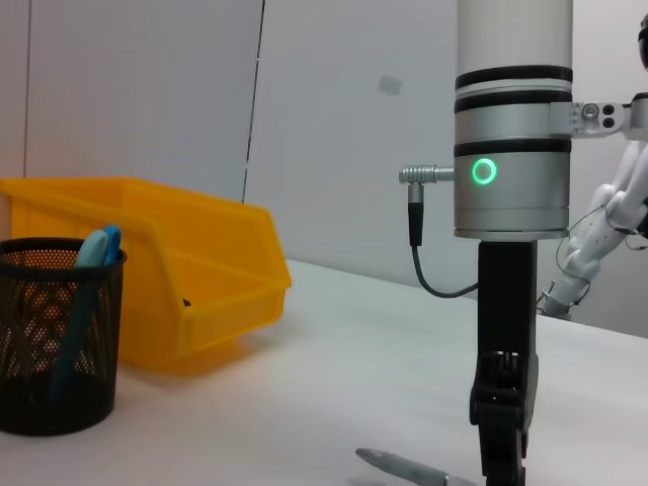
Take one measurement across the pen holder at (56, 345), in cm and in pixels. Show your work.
Real size ~ 13.0 cm
Edges: (63, 238), (63, 433)
Size in the image = 433 - 238 = 195 px
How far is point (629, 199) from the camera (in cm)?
179.8
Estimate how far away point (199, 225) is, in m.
0.585
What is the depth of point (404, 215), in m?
0.852
